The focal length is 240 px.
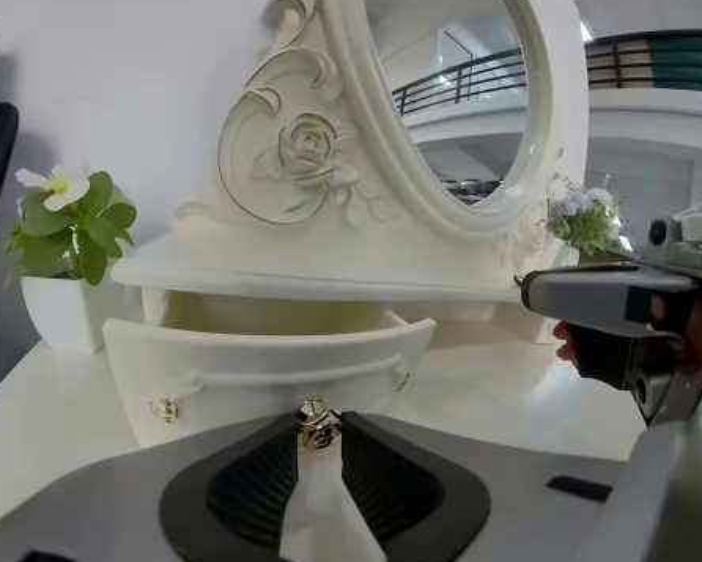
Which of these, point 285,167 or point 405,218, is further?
point 405,218

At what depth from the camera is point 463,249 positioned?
37.7cm

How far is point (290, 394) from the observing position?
0.334 ft

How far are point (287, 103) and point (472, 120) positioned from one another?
3.56 meters

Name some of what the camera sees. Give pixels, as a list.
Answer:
- oval mirror (458, 62)
- gold knob (318, 422)

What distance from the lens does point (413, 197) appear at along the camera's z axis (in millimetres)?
291

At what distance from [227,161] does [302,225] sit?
100mm

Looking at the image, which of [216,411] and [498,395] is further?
[498,395]

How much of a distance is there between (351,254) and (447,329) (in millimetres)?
199

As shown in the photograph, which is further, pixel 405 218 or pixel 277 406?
pixel 405 218

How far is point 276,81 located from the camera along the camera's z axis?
0.19 m

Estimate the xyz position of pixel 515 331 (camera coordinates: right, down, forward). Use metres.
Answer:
(0.323, 0.094, 0.422)

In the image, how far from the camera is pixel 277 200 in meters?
0.23

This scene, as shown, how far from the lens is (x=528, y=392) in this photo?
240mm

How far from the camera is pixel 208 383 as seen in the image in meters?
0.09

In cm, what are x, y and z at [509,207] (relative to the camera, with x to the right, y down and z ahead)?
(29.6, -13.8, 40.4)

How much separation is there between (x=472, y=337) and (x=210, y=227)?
391 millimetres

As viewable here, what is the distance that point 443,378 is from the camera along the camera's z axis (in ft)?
0.77
